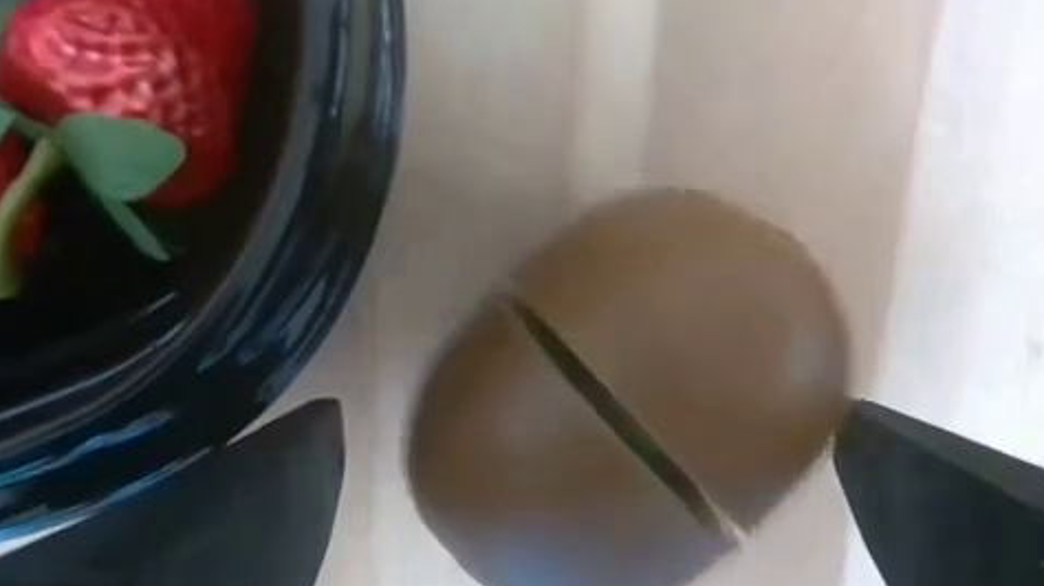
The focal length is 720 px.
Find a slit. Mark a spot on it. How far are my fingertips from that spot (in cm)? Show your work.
Where the fingertips would meet: pixel (576, 442), depth ≈ 10.9 cm
Slit: pixel (631, 432), depth ≈ 9.2 cm
Forward = object depth − fingertip depth = 9.2 − 10.9 = -1.7 cm
Right of the fingertips ≈ 0.5 cm
Down from the fingertips ≈ -0.4 cm
Total distance = √(forward² + right² + down²) = √((-1.7)² + 0.5² + (-0.4)²) = 1.8 cm
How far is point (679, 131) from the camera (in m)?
0.122
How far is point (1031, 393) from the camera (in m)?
0.139
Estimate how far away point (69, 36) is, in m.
0.086
